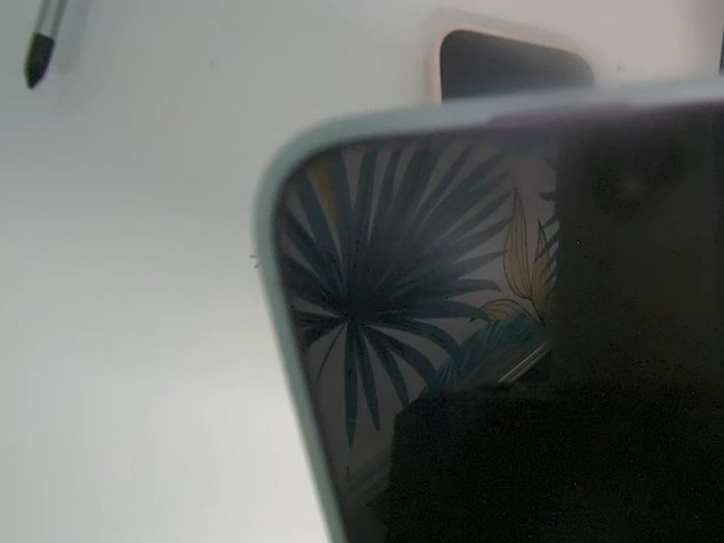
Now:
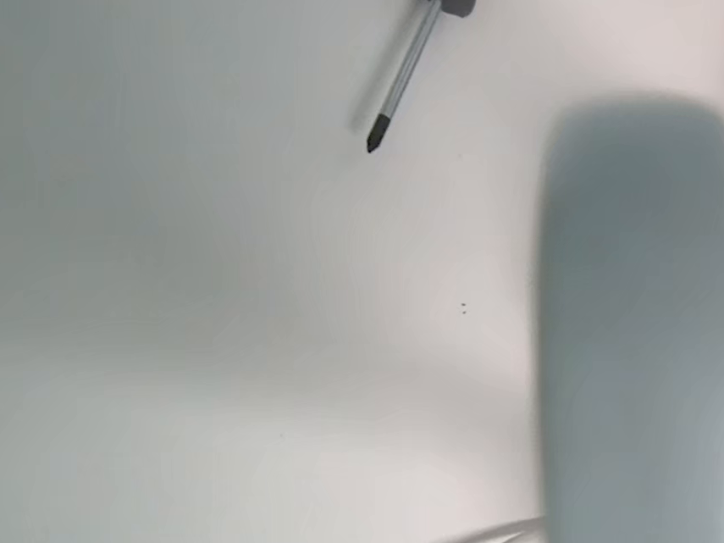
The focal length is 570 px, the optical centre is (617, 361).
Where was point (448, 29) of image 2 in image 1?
out of view
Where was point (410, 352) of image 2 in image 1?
[177, 329]
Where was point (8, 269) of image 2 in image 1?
out of view
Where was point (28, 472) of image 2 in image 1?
out of view
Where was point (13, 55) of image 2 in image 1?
out of view
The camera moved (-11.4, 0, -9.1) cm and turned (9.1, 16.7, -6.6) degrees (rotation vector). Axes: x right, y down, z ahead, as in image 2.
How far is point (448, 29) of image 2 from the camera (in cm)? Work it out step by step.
Same point in image 1: out of view, so can't triangulate
Depth by eye ≈ 25.1 cm
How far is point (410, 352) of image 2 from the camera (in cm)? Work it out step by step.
Same point in image 1: (177, 329)
Lens distortion: small
Corrected for the turn = (177, 329) rotated by (-9.1, -16.7, 6.6) degrees = (-170, 345)
Shift in x = -170 - 410 = -580 px
Pixels from centre = -170 - 617 = -787 px
Depth = (focal length · move right - pixels from centre · move ahead) / shift = (570 · (-11.4) - (-787) · (-9.1)) / (-580) = (-6498 - 7161.7) / (-580) = -13659.7 / (-580) = 23.6 cm
